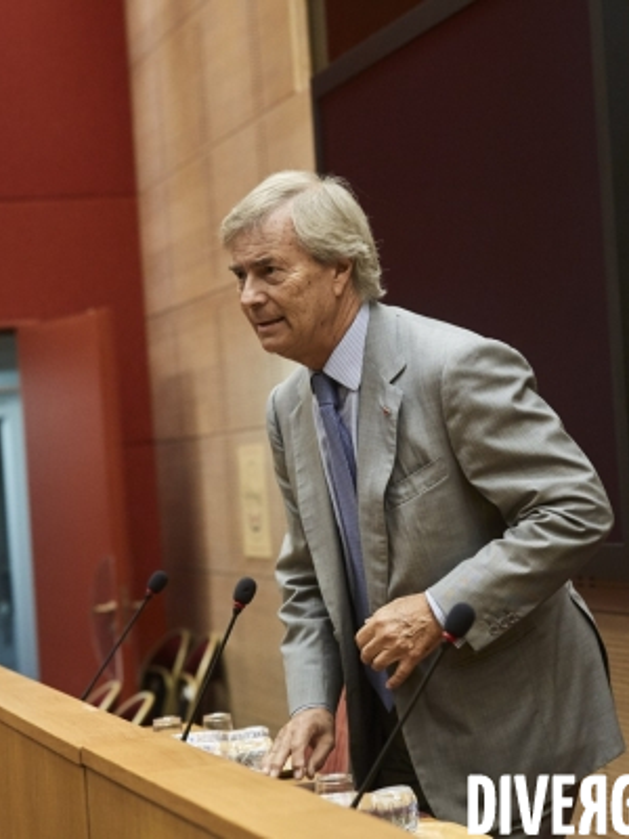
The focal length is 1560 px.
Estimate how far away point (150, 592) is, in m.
2.598
